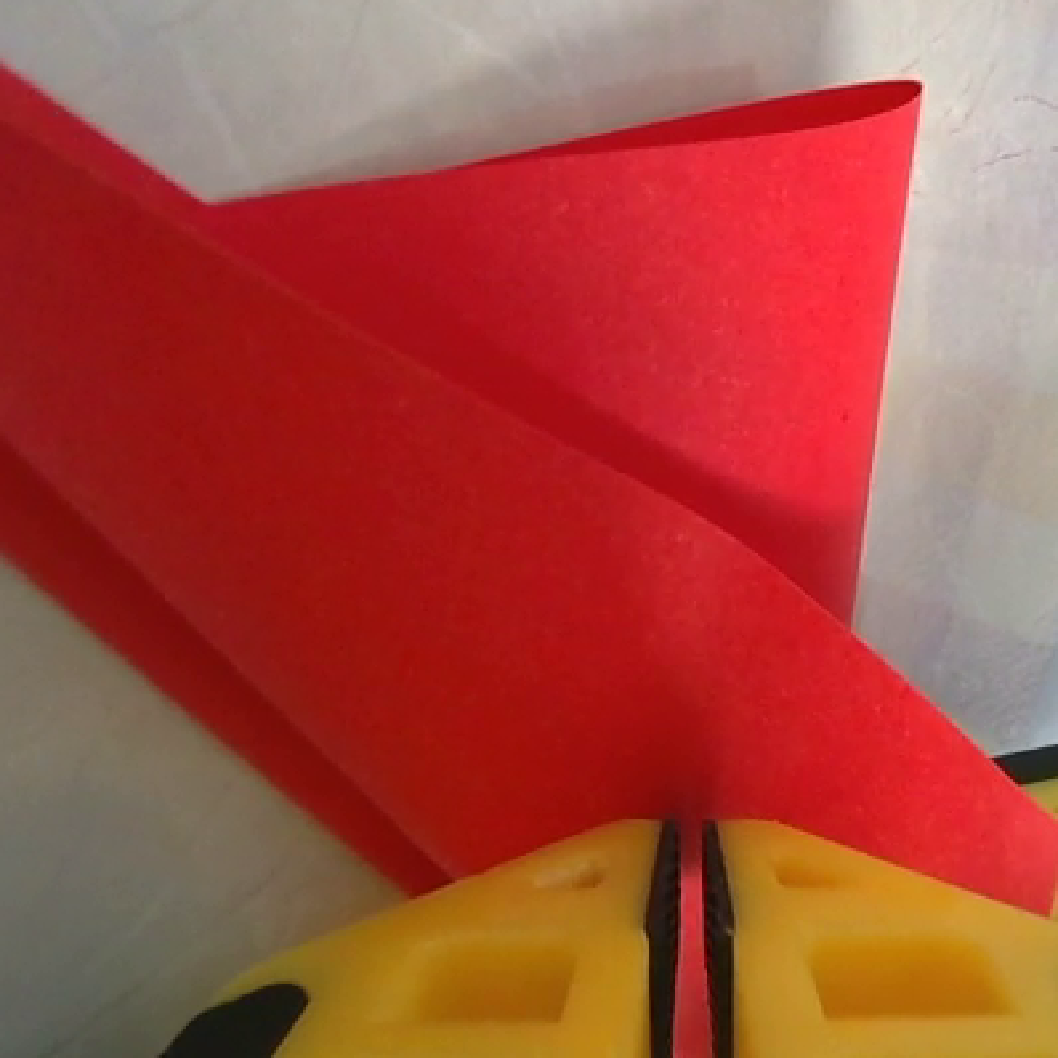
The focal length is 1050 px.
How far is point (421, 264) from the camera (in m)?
0.065
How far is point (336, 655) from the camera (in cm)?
6.8
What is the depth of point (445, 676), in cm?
7.3
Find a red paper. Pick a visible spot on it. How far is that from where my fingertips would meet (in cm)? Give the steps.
Where the fingertips would meet: at (690, 871), depth ~ 9.3 cm
Red paper: at (458, 479), depth ~ 6.8 cm
Forward = object depth - fingertip depth = 6.8 - 9.3 = -2.5 cm
Right of the fingertips ~ -1.5 cm
Down from the fingertips ~ -3.5 cm
Straight-line distance = sqrt(forward**2 + right**2 + down**2) = sqrt((-2.5)**2 + (-1.5)**2 + (-3.5)**2) = 4.6 cm
